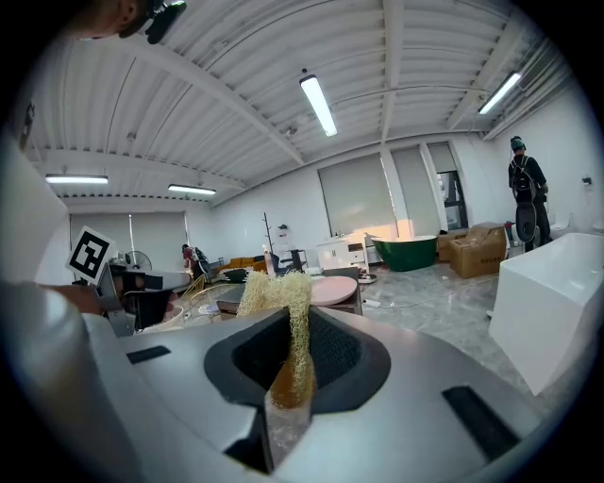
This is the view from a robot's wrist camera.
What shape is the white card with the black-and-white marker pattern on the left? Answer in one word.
Square
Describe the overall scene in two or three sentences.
A fisheye view shows a large, cluttered indoor room with white walls, a ribbed white ceiling and long strip lights. Around the room are a green tub, boxes, furniture and assorted equipment, with a person in dark clothing standing on the right. In the foreground is a grey device with a dark opening and a pale, bristly object in front of it.
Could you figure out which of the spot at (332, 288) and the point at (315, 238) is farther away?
the point at (315, 238)
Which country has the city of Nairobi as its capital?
Nairobi is the capital of Kenya.
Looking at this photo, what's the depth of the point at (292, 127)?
1.72 meters
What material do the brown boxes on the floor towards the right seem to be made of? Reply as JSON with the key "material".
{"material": "cardboard"}
